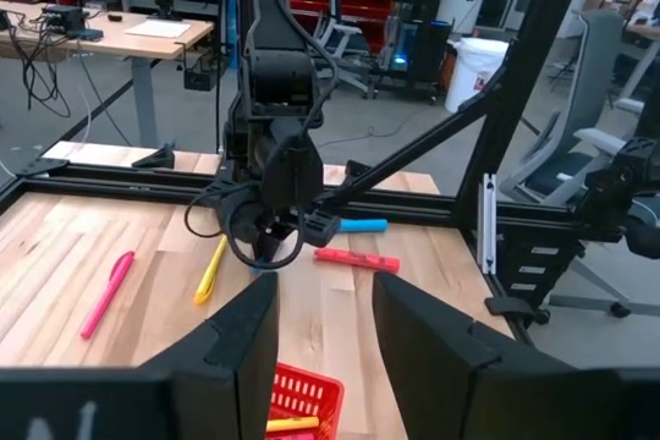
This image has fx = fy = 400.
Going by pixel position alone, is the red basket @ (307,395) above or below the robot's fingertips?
In the image, the red basket @ (307,395) is below the robot's fingertips.
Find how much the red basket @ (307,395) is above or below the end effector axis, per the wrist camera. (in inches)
8.7 in down in the tool frame.
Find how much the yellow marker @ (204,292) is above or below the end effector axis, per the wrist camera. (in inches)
7.7 in down in the tool frame.
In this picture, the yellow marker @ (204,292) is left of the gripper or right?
Easy: left.
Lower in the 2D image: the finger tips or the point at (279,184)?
The finger tips are lower in the 2D image.
